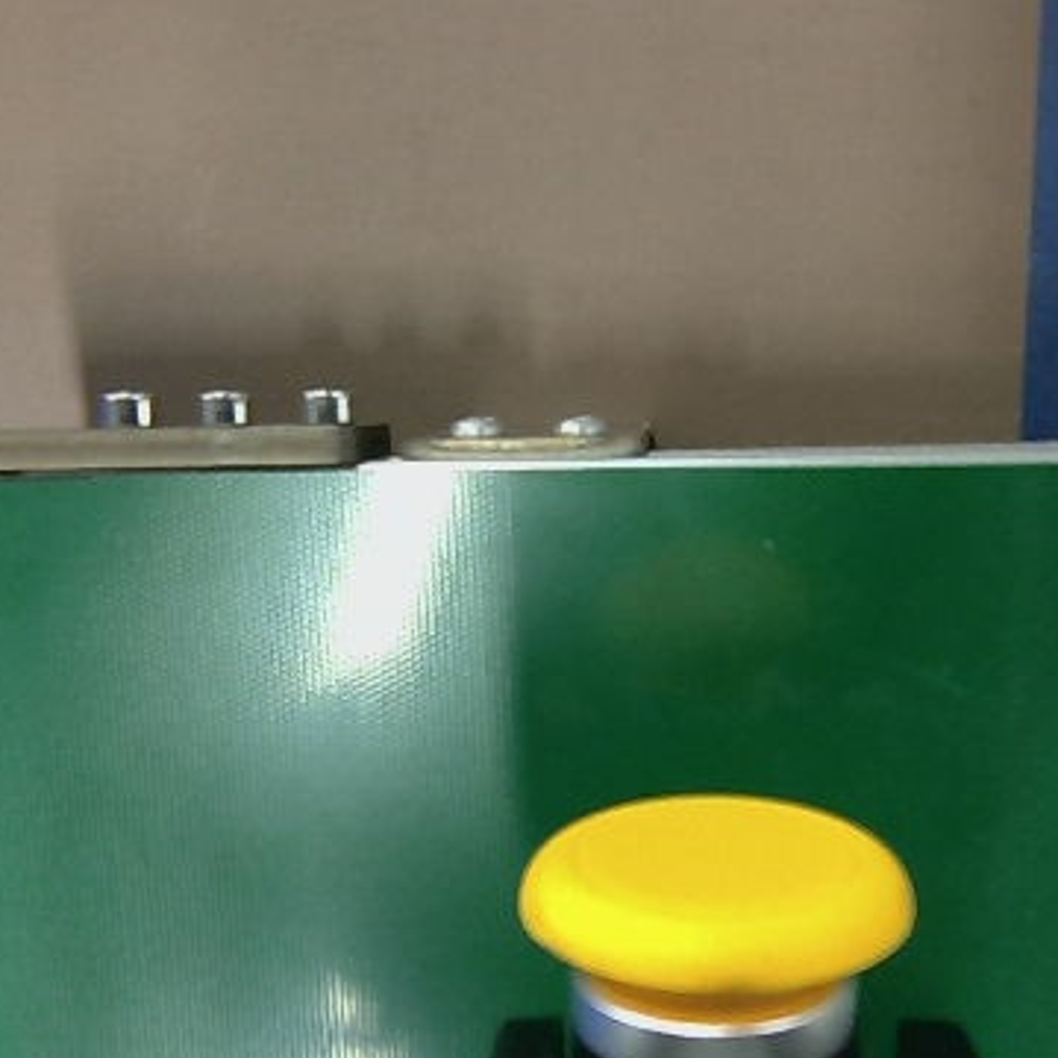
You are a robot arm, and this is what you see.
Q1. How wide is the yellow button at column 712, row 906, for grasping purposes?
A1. 4.0 cm

